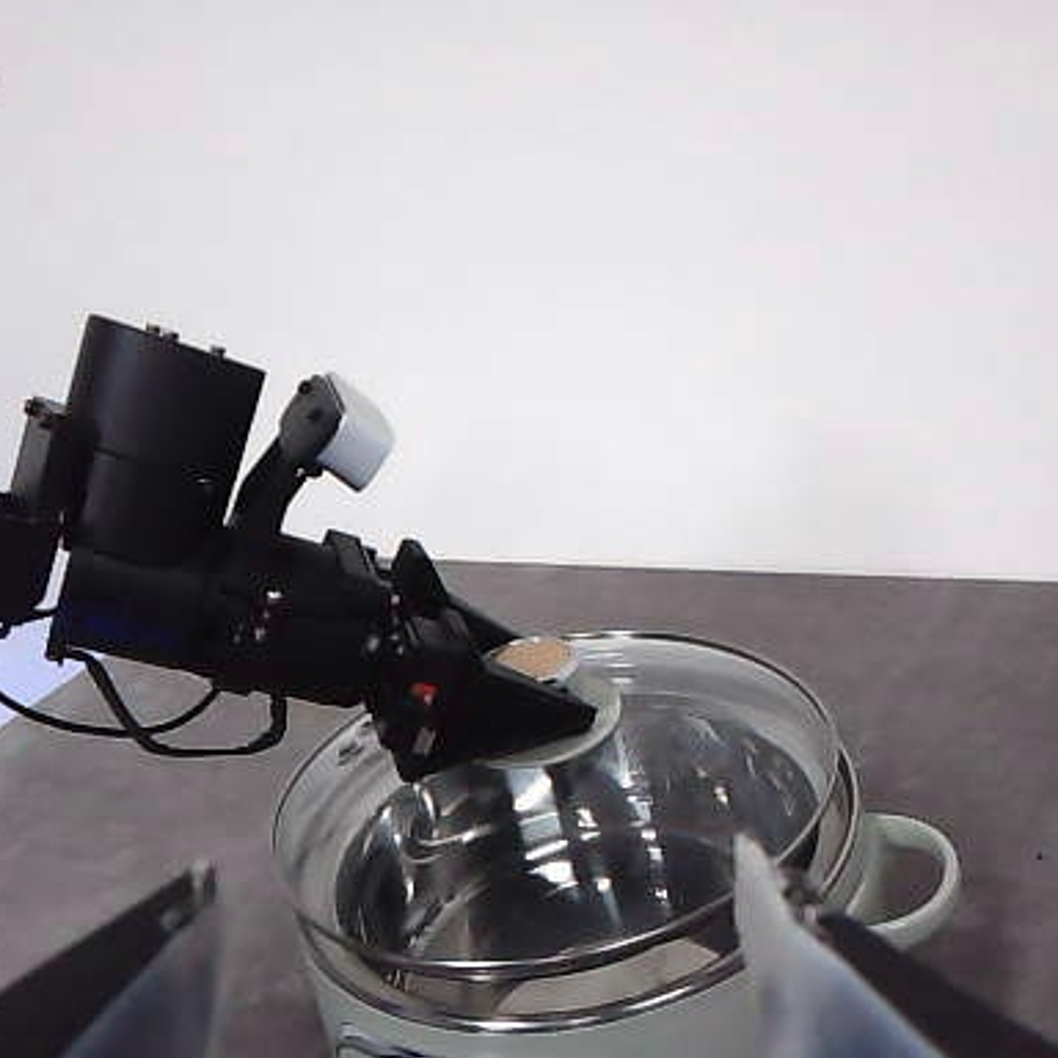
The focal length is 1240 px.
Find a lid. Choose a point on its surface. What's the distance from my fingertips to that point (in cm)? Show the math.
Where the fingertips would meet: at (489, 897), depth ≈ 13.4 cm
Lid: at (552, 861), depth ≈ 61.0 cm
Forward = object depth − fingertip depth = 61.0 − 13.4 = 47.6 cm
Right of the fingertips ≈ 3.1 cm
Down from the fingertips ≈ 7.5 cm
Total distance = √(forward² + right² + down²) = √(47.6² + 3.1² + 7.5²) = 48.3 cm
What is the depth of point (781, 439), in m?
0.900
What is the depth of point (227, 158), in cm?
99.7
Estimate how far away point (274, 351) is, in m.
1.078
